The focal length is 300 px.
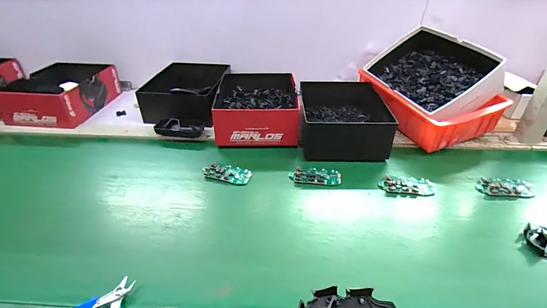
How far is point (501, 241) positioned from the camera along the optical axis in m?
0.47

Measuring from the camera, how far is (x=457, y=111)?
2.053 ft

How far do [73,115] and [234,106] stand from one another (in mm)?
401

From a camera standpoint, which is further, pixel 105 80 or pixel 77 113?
pixel 105 80

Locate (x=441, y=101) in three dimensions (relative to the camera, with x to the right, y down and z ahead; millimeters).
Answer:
(362, -113, 649)

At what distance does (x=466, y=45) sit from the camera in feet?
2.27

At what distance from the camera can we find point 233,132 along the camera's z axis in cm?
67.1

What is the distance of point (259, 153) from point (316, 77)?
38.6 cm

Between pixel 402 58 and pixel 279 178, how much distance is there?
48.2cm

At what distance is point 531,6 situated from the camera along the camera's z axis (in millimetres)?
837

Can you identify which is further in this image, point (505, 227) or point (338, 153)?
point (338, 153)

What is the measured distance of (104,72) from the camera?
856mm

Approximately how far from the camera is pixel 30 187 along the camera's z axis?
81.5 cm

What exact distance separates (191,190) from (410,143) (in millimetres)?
499

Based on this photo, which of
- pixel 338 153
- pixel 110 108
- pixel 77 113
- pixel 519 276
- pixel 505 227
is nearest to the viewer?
pixel 519 276

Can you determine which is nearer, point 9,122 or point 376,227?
point 376,227

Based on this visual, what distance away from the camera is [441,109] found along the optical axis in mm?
614

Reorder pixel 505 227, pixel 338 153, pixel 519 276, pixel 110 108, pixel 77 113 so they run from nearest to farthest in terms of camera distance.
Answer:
pixel 519 276, pixel 505 227, pixel 338 153, pixel 77 113, pixel 110 108

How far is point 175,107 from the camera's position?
830 mm

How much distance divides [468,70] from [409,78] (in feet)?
0.40

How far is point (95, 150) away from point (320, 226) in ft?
1.93

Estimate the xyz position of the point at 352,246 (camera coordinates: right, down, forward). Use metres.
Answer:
(0.123, 0.143, 0.468)

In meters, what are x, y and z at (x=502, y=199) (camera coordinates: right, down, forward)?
(0.412, 0.082, 0.544)
